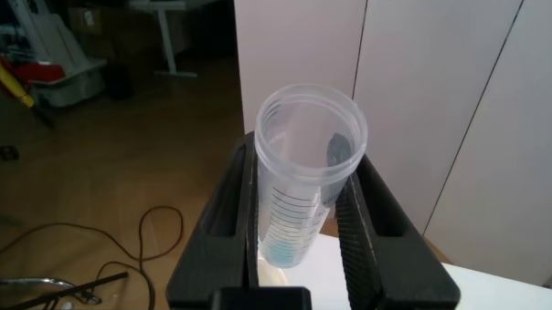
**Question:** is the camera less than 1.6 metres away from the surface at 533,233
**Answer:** Yes

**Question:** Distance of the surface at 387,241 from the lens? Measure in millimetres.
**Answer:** Roughly 78 millimetres from the viewpoint.

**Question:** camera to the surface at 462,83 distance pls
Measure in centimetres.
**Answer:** It's roughly 95.2 centimetres from the lens.

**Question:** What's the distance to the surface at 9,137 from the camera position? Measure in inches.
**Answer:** Depth: 85.5 inches.

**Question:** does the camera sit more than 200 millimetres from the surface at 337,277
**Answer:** Yes

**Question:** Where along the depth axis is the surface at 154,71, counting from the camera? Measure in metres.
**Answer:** About 3.152 metres.

